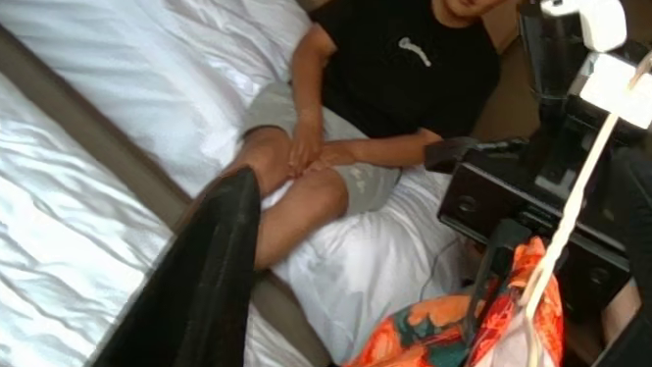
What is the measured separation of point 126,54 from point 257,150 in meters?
0.43

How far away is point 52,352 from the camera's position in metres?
0.61

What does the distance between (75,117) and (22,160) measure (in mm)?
925

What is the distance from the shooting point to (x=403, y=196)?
1694 mm

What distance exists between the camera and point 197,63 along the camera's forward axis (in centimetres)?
162.8

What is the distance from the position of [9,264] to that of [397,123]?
3.994ft

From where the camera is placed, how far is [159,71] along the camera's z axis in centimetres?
159.9

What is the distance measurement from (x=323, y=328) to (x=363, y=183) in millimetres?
357

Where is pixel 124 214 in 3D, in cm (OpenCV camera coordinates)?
(-26.6, 4.2, 86.1)

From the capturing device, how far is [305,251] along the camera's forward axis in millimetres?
1460

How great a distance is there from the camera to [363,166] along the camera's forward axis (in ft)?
5.17

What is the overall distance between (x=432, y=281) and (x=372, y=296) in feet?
0.51

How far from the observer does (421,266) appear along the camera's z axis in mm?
1419

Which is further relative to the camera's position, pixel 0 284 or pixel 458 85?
pixel 458 85

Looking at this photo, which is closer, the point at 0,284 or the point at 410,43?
the point at 0,284

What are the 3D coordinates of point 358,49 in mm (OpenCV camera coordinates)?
(91, -365, 1754)

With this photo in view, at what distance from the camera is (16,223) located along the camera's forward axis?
0.72 meters

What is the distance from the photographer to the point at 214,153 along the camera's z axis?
1.54m

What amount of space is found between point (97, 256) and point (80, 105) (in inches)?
41.25

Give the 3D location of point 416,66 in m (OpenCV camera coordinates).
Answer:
(0.250, -0.321, 1.744)
